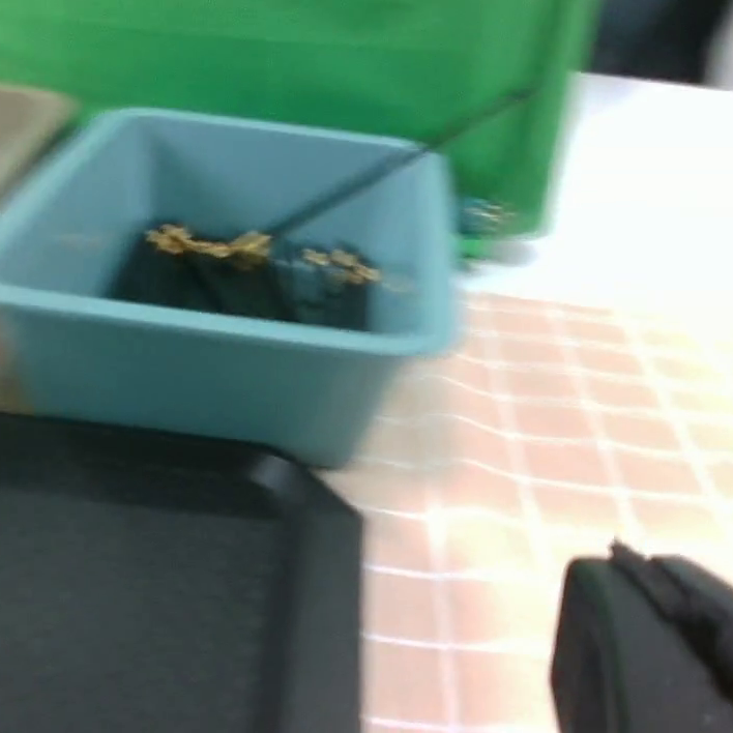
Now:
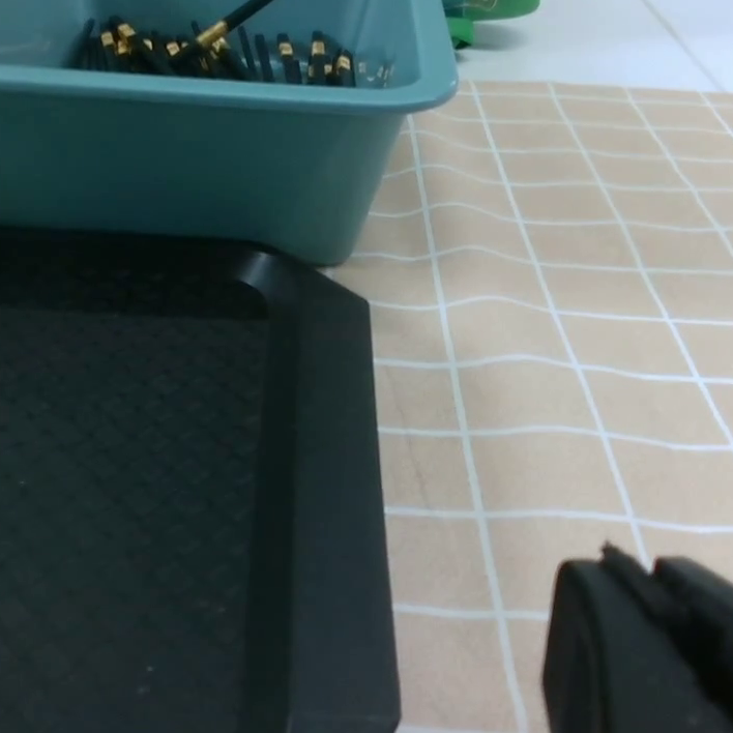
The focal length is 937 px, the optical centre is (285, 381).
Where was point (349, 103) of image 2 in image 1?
[360, 348]
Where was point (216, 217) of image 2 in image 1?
[237, 424]
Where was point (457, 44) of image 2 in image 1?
[469, 259]
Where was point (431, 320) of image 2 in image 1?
[421, 529]
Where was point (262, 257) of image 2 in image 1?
[275, 460]
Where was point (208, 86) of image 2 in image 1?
[240, 325]
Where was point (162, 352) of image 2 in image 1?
[178, 549]
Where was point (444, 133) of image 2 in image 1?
hidden
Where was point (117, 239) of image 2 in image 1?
[147, 438]
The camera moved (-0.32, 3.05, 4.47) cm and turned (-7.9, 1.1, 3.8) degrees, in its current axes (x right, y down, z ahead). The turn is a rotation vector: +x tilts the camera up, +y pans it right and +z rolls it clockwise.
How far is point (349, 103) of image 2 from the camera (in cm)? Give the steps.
Same point in image 1: (360, 348)
Lens distortion: small
Without the rotation = (360, 348) rotated by (7.9, -1.1, -3.8) degrees = (336, 213)
Parallax in y = 213 − 103 = 110 px
Pixels from centre = 213 − 381 = -168 px
Depth = (focal length × move down − pixels from centre × move ahead) ÷ parallax = (937 × 3.05 − (-168) × 4.47) ÷ 110 = (2857.85 − (-750.96)) ÷ 110 = 3608.81 ÷ 110 = 32.8 cm
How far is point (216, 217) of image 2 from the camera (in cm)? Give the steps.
Same point in image 1: (237, 424)
Lens distortion: small
Without the rotation = (237, 424) rotated by (7.9, -1.1, -3.8) degrees = (217, 298)
Parallax in y = 298 − 217 = 81 px
Pixels from centre = 298 − 381 = -83 px
Depth = (focal length × move down − pixels from centre × move ahead) ÷ parallax = (937 × 3.05 − (-83) × 4.47) ÷ 81 = (2857.85 − (-371.01)) ÷ 81 = 3228.86 ÷ 81 = 39.9 cm
